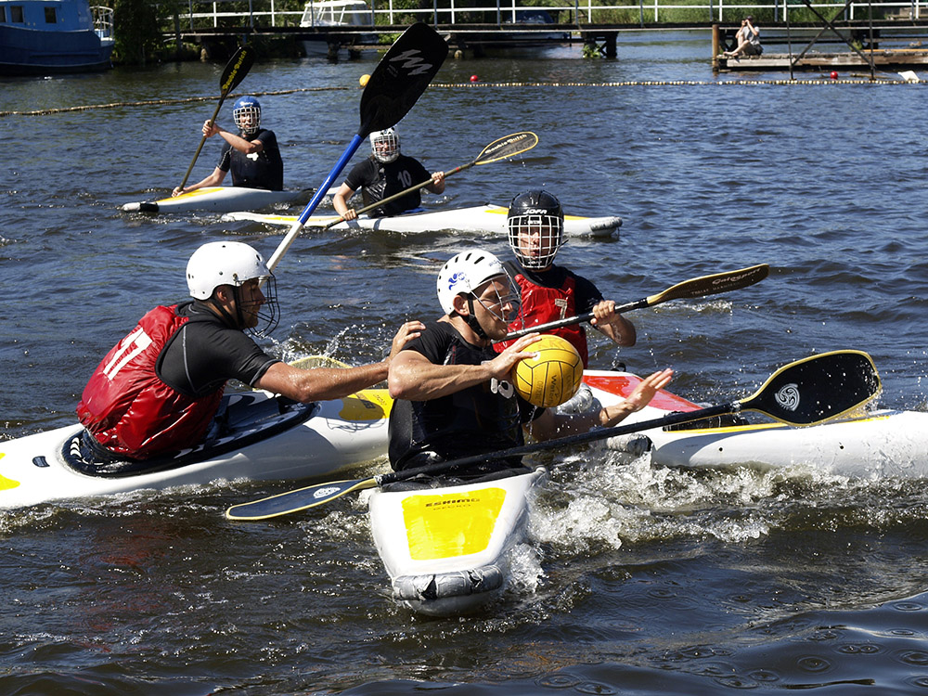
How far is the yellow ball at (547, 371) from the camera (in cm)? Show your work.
Endpoints: (547, 334), (547, 407)
Actual size ~ 31.7 cm
Size in pixels = 407 - 334 = 73 px
Focal length ~ 1050 px
Depth = focal length * actual size / size in pixels = 1050 * 31.7 / 73 = 456.0 cm
